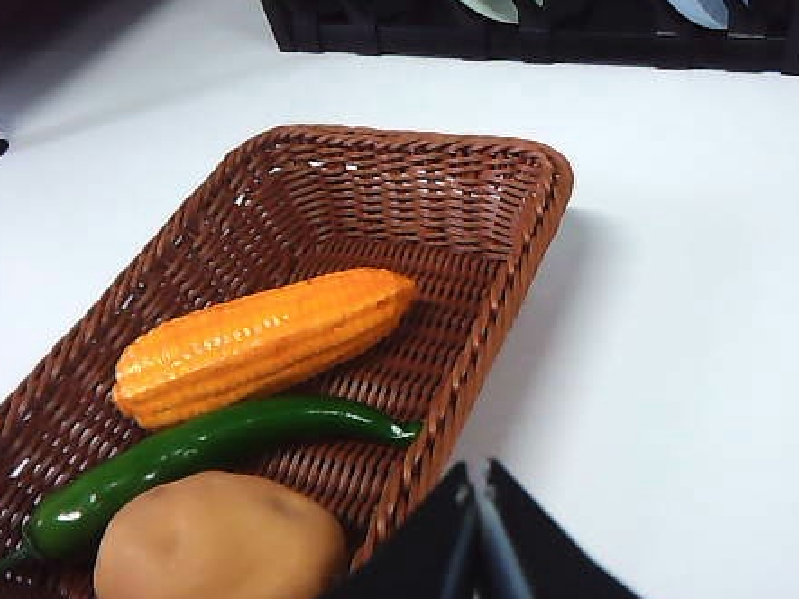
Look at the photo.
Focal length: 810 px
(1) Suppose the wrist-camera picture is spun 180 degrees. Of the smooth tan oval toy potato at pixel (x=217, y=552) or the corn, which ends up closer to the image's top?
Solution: The smooth tan oval toy potato
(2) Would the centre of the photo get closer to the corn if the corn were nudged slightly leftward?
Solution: No
